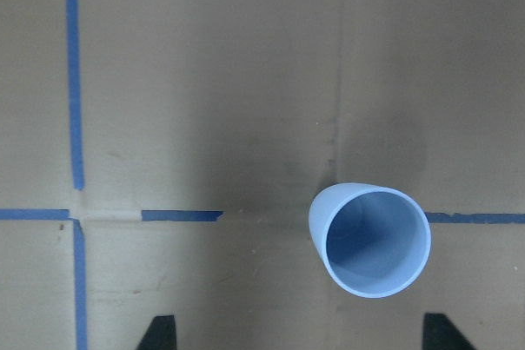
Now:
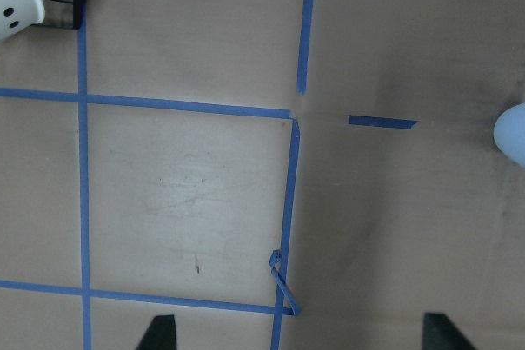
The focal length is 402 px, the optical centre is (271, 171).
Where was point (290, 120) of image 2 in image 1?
[70, 221]
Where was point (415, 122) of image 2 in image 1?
[220, 213]
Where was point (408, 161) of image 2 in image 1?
[219, 258]
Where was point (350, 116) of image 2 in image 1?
[143, 211]
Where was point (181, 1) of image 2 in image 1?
out of view
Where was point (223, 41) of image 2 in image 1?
out of view
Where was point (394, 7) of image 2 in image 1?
[177, 85]
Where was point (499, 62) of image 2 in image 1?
[305, 140]
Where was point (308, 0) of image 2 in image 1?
[74, 81]
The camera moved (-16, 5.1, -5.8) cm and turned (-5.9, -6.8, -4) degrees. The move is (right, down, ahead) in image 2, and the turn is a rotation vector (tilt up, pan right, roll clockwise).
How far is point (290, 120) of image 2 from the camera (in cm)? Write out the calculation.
Match in image 1: (70, 221)
Lens distortion: small
Without the rotation = (70, 221) rotated by (5.9, 6.8, 4) degrees = (126, 166)
Shift in x = 126 - 290 = -164 px
Pixels from centre = 126 - 271 = -145 px
Depth = (focal length * move right - pixels from centre * move ahead) / shift = (402 * (-16) - (-145) * (-5.8)) / (-164) = (-6432 - 841) / (-164) = -7273 / (-164) = 44.3 cm
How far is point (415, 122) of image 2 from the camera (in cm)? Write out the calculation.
Match in image 1: (220, 213)
Lens distortion: small
Without the rotation = (220, 213) rotated by (5.9, 6.8, 4) degrees = (267, 169)
Shift in x = 267 - 415 = -148 px
Pixels from centre = 267 - 271 = -4 px
Depth = (focal length * move right - pixels from centre * move ahead) / shift = (402 * (-16) - (-4) * (-5.8)) / (-148) = (-6432 - 23.2) / (-148) = -6455.2 / (-148) = 43.6 cm
